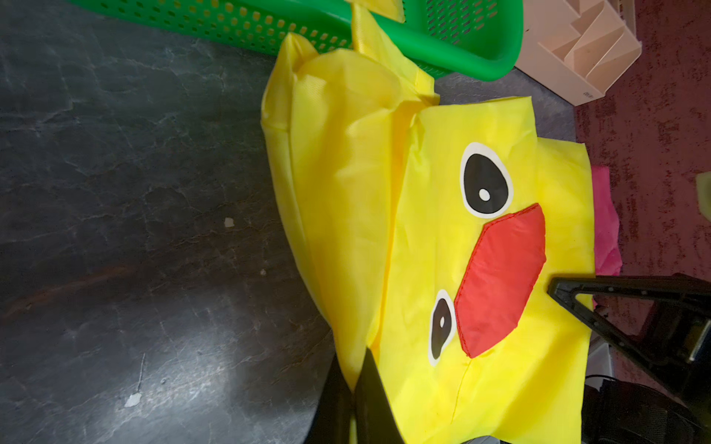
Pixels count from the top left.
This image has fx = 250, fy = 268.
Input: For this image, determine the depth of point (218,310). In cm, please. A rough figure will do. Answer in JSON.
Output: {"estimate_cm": 18}
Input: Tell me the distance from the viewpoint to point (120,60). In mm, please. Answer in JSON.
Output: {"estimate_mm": 161}
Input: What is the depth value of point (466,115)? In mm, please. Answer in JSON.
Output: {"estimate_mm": 154}
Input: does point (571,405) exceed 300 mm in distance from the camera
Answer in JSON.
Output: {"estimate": false}
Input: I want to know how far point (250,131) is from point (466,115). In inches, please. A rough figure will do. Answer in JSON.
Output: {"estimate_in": 6}
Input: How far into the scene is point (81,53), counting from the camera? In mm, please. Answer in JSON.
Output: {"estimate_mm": 152}
